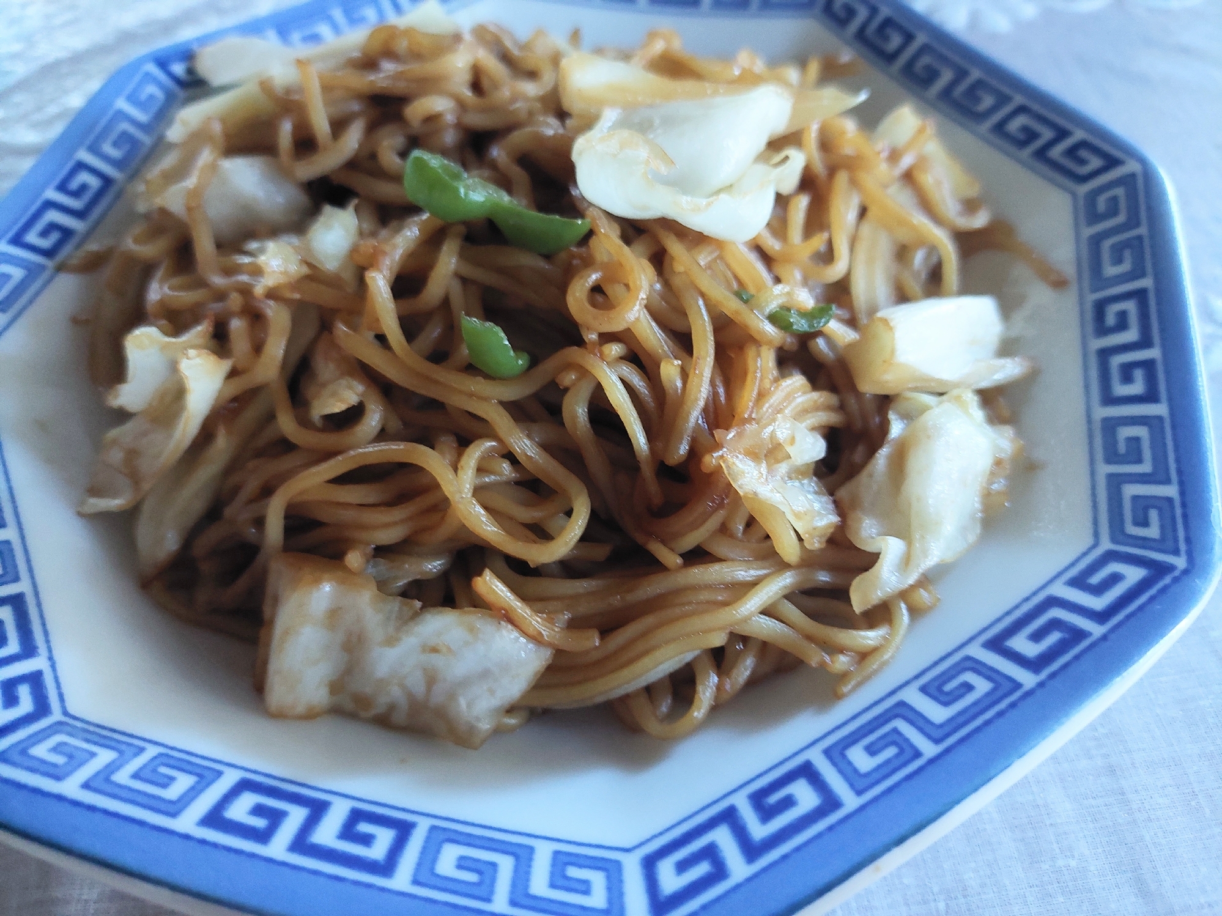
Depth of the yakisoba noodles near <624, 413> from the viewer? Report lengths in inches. 7.1 in
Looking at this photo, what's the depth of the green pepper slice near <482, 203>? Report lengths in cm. 18.7 cm
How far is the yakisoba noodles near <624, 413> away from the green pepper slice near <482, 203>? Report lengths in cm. 4.8 cm
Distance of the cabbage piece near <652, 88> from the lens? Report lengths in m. 0.208 m
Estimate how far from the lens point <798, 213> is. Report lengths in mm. 210 mm
